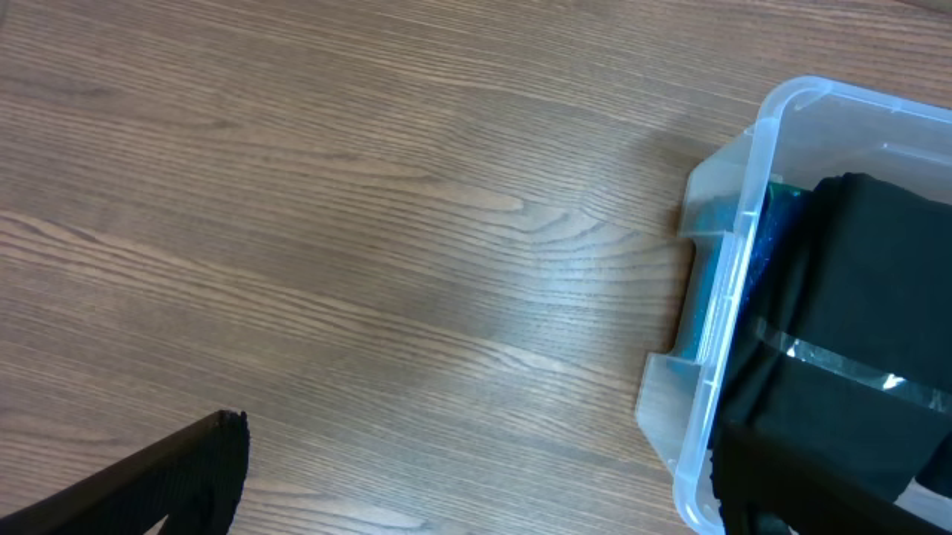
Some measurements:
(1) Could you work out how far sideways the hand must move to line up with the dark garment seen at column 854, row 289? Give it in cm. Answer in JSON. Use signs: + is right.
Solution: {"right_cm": 25}
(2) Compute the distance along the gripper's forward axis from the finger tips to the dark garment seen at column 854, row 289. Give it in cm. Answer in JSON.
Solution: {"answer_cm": 21}
